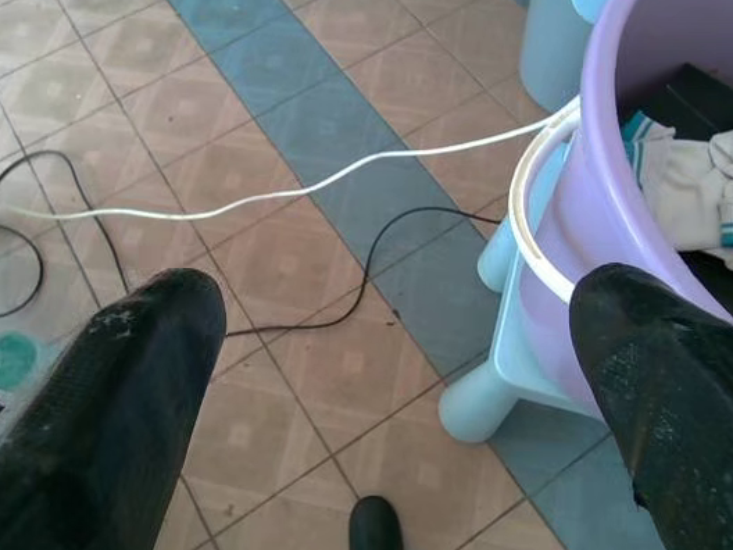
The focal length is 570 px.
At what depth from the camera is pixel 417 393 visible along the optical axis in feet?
2.700

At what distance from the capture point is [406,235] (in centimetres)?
91.2

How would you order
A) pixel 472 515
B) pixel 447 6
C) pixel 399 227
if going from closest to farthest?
pixel 472 515 < pixel 399 227 < pixel 447 6

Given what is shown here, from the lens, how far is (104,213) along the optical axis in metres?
0.950

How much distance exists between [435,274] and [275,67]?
492 millimetres

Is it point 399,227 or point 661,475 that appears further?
point 399,227

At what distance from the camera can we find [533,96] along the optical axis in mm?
978

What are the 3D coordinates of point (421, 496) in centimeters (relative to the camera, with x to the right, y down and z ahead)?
(7.6, 30.5, 77.3)

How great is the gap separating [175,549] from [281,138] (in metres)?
0.658

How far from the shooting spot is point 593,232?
0.910 feet

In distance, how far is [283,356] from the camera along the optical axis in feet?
2.800

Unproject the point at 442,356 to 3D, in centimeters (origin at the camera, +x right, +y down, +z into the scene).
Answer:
(11.3, 12.2, 84.1)

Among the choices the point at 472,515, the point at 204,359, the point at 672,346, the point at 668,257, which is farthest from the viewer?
the point at 472,515

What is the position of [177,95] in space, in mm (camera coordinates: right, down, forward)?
(-346, -329, 1019)

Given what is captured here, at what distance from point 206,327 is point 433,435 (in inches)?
29.58

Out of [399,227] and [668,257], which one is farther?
[399,227]

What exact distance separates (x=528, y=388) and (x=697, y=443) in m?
0.486

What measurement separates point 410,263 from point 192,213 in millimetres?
375

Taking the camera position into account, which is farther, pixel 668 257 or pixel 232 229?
pixel 232 229

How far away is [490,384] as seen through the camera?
24.18 inches

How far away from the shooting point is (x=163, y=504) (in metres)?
0.078

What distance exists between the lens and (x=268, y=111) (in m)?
0.998

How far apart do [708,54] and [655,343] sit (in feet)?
1.422
